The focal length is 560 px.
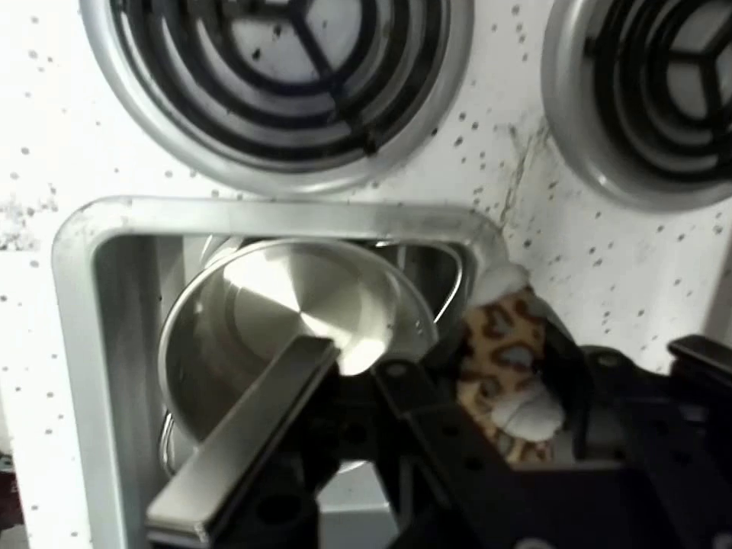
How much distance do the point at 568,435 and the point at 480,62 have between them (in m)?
0.139

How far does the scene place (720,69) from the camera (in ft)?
0.697

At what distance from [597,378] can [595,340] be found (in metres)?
0.160

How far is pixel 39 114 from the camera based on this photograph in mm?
199

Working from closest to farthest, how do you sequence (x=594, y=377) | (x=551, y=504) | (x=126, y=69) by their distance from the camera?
(x=551, y=504) → (x=594, y=377) → (x=126, y=69)

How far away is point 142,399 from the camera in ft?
0.821

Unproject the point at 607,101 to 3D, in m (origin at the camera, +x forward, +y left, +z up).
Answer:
(0.206, -0.092, 0.066)

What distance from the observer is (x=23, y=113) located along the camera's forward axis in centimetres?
19.9

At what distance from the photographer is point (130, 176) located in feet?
0.687

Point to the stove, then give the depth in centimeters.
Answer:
(508, 83), 21.0 centimeters

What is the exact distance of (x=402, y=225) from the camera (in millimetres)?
221

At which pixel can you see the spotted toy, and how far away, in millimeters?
[501,325], 147 millimeters

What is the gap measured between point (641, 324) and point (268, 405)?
0.220 meters

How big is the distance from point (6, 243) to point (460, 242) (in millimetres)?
169

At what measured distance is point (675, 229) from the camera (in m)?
0.245

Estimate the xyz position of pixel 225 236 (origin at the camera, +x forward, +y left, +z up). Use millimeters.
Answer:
(225, 55, 15)

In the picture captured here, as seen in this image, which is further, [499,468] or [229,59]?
[229,59]

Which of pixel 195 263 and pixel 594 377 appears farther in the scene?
pixel 195 263

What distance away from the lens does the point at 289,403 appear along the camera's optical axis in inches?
4.12
